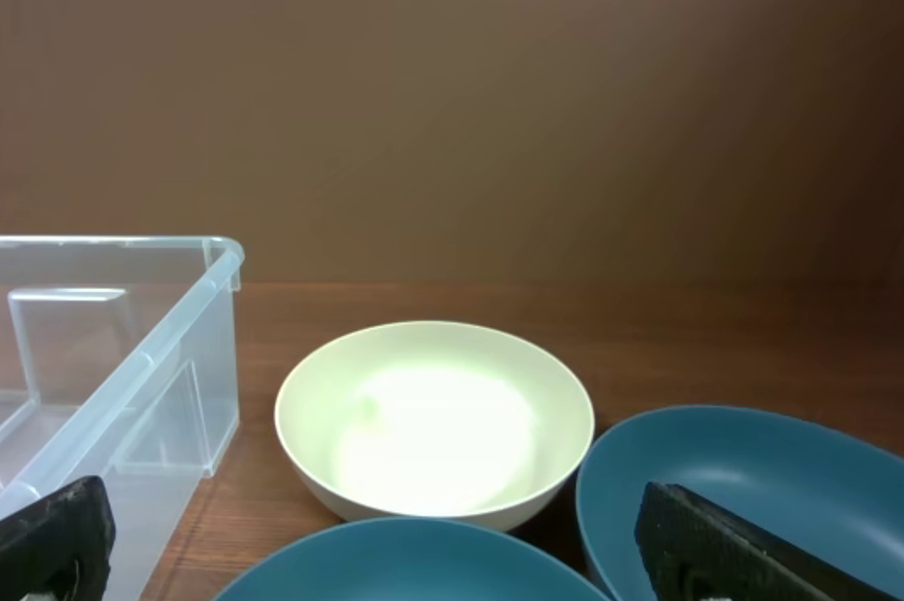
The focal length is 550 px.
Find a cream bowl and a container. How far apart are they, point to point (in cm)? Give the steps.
Cream bowl: at (434, 415), depth ~ 41.6 cm
Container: at (45, 342), depth ~ 41.7 cm
Gap across the image ~ 30.1 cm
Depth gap = 41.7 - 41.6 = 0.1 cm
Straight-line distance = sqrt(gap across the image**2 + depth gap**2) = sqrt(30.1**2 + 0.1**2) = 30.1 cm
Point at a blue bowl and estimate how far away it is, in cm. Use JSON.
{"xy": [823, 489], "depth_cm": 31.9}
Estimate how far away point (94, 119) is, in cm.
57.1
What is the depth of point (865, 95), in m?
0.518
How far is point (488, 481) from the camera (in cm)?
35.4
